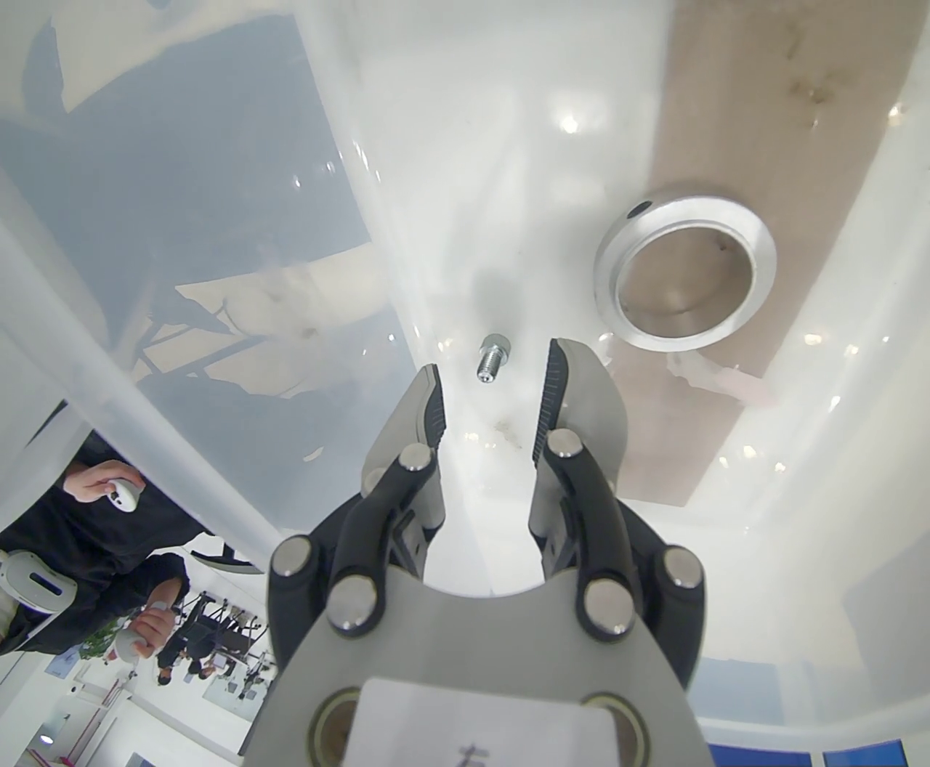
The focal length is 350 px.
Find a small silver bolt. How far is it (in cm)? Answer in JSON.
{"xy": [489, 356], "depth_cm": 14.2}
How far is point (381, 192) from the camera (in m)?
0.117
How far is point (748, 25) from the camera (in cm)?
7.5
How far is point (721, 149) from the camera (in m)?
0.092
